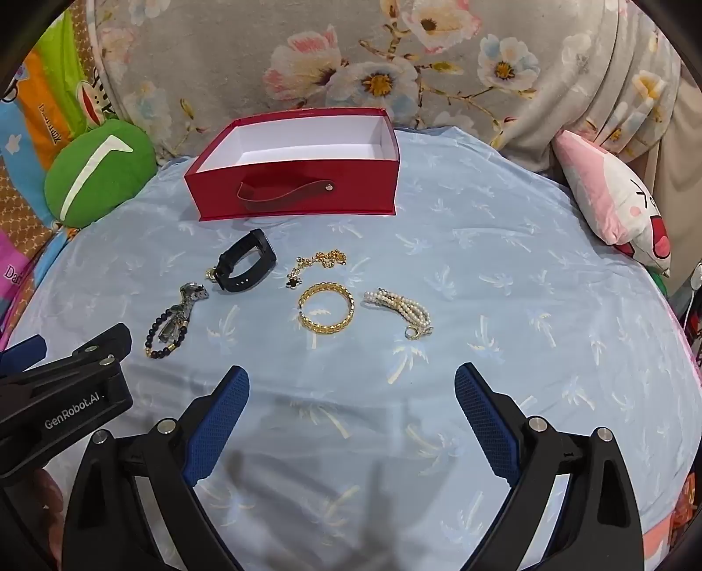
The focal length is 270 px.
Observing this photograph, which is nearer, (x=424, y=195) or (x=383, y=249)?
(x=383, y=249)

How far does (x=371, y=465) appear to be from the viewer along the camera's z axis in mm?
177

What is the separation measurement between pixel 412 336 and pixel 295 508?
18.5 cm

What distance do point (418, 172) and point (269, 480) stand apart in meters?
0.546

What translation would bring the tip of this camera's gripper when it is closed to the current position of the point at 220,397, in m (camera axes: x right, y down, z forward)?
(-0.048, 0.000, -0.045)

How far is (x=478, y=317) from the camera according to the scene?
0.273 m

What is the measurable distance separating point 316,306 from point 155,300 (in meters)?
0.214

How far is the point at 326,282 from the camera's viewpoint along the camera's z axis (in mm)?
293

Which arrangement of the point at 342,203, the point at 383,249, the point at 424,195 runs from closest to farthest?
the point at 383,249 < the point at 342,203 < the point at 424,195

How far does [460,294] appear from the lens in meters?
0.295

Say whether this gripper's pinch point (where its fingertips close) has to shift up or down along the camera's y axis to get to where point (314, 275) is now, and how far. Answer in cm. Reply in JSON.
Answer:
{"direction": "up", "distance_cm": 5.9}

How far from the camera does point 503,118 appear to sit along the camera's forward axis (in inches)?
19.91

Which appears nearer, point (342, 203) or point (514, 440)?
point (514, 440)

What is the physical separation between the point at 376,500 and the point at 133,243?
524mm

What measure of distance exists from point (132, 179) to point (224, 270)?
0.572m

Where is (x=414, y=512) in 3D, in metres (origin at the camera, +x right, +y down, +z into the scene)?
(0.046, 0.160, 0.150)

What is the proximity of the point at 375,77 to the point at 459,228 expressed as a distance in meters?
0.409

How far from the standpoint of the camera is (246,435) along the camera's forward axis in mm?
188

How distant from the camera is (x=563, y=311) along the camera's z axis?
278mm

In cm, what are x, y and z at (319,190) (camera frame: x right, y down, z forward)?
(-4.8, -14.9, 36.4)

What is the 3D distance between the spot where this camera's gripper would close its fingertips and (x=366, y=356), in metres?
0.116

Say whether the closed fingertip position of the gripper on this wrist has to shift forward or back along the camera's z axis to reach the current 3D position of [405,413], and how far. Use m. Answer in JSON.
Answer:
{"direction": "forward", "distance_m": 0.077}

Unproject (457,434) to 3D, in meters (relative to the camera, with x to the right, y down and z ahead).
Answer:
(0.086, 0.114, 0.191)

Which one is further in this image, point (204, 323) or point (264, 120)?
point (264, 120)

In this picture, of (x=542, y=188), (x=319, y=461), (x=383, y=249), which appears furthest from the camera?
(x=542, y=188)

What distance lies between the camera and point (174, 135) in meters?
0.532

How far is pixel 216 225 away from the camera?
38.6 centimetres
